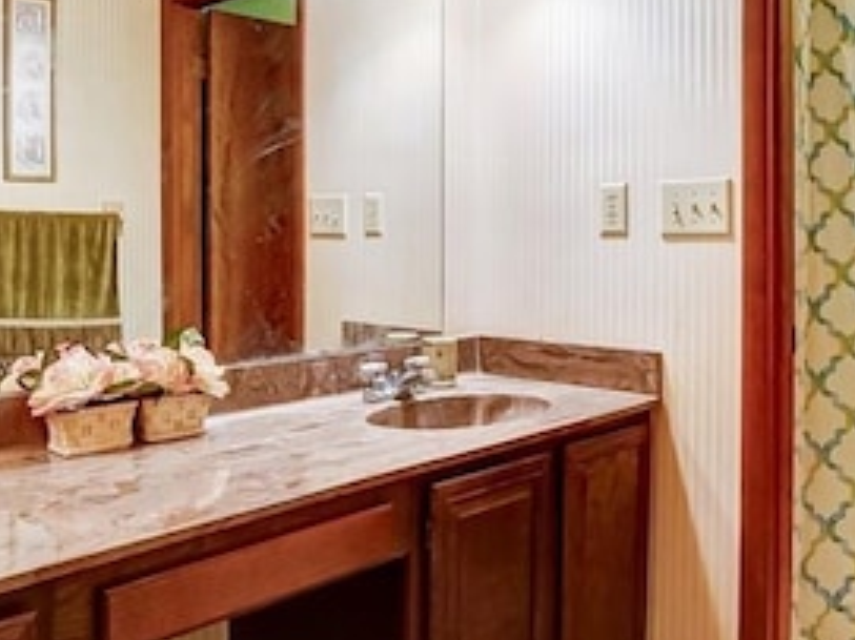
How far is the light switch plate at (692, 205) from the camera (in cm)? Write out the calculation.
Edge pixels: (660, 209), (733, 209)
Real size ≈ 16.2 cm
Apparent size = 733 − 660 = 73 px
Focal length ≈ 900 px
Depth = focal length × real size ÷ apparent size = 900 × 16.2 ÷ 73 = 199.7 cm
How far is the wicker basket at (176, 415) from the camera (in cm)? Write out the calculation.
Edge pixels: (136, 419), (209, 417)
Real size ≈ 13.2 cm
Apparent size = √((209 − 136)² + (419 − 417)²) = 73 px
Depth = focal length × real size ÷ apparent size = 900 × 13.2 ÷ 73 = 162.7 cm
